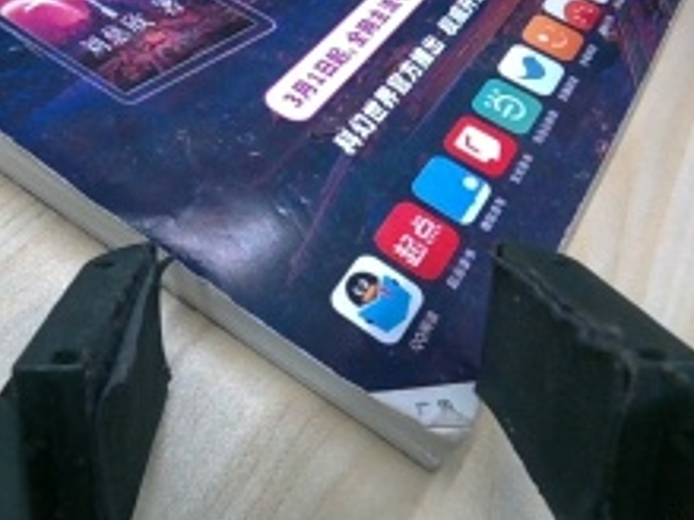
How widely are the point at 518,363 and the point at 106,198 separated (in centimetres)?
6.8

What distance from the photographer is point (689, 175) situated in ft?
0.540

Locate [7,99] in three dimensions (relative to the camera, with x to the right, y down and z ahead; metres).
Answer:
(-0.060, -0.028, 0.115)

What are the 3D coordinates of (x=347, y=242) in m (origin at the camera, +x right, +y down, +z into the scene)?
(0.000, -0.003, 0.117)

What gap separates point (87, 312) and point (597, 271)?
0.104m

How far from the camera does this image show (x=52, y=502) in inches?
2.57

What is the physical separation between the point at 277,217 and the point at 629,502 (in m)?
0.068

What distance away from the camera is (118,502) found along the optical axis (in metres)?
0.070

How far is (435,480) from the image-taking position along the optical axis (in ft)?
0.361

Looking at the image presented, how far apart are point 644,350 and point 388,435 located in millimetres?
48

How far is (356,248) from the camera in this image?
11.6 cm

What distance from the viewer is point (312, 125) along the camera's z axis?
131 millimetres

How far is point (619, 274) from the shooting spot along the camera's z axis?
143mm

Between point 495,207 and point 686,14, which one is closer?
point 495,207

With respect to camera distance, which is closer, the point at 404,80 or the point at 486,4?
the point at 404,80

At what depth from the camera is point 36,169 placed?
111 mm

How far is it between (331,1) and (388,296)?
77mm

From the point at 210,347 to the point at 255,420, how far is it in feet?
0.046

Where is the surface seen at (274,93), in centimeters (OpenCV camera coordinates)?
(-1.5, -3.3, 13.3)

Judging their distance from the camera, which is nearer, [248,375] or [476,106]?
[248,375]

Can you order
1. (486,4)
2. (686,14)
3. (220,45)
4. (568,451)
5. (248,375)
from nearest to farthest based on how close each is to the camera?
1. (568,451)
2. (248,375)
3. (220,45)
4. (486,4)
5. (686,14)

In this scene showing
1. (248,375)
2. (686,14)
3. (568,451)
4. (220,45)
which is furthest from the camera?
(686,14)

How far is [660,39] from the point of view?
17.3 cm
